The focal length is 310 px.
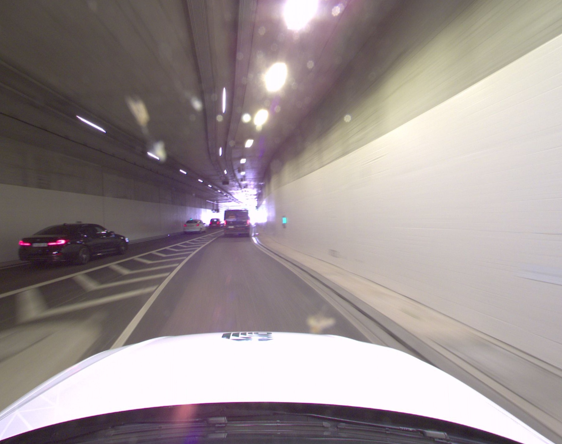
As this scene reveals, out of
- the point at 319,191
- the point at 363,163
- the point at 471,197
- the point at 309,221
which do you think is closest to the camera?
the point at 471,197

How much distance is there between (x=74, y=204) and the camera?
14.9 meters

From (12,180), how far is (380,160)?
13568 millimetres

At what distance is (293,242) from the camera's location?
14120 millimetres

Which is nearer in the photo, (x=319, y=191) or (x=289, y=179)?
(x=319, y=191)

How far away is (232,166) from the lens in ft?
69.5

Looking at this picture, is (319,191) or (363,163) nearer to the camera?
(363,163)

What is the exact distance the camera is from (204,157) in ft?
57.1

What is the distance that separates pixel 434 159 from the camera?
4.84 m

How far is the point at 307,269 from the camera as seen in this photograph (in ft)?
28.9

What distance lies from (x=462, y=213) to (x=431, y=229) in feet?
2.24

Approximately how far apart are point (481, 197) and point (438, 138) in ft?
3.79

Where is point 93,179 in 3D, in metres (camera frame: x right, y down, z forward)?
(-11.12, -2.49, 16.86)

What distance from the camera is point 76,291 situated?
6125mm

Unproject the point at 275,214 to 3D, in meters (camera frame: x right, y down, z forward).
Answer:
(-0.42, -0.42, 18.29)

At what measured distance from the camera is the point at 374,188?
22.2 ft

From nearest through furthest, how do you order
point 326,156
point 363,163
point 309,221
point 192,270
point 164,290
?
point 164,290
point 363,163
point 192,270
point 326,156
point 309,221

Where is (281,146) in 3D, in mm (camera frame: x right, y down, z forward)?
(-18, -3760, 15562)

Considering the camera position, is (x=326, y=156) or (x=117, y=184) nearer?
(x=326, y=156)

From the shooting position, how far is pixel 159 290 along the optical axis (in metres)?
6.24

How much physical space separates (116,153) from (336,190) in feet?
39.0

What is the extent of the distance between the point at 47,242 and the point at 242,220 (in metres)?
15.1

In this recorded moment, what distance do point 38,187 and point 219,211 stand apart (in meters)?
54.9
